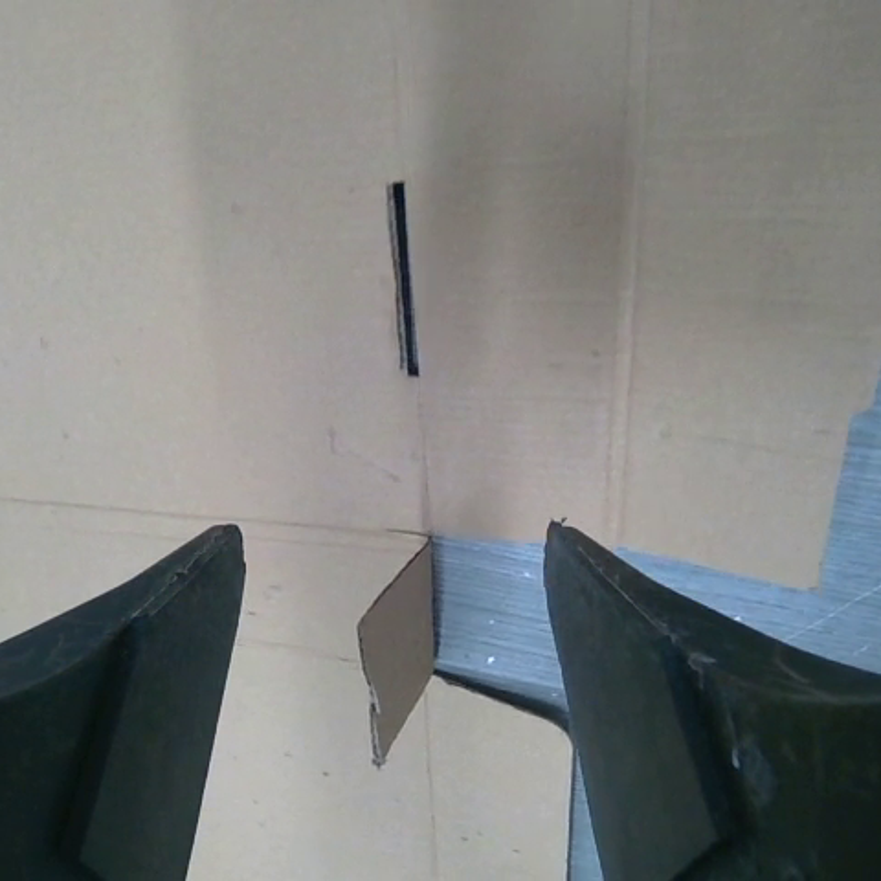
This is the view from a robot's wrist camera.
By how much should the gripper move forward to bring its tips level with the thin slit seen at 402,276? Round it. Estimated 10 centimetres.
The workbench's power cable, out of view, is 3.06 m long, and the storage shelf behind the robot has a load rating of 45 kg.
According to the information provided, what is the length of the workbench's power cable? The workbench's power cable is 3.06 m long.
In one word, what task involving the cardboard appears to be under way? Folding
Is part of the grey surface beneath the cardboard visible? Yes, it is visible.
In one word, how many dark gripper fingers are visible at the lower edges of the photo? Two
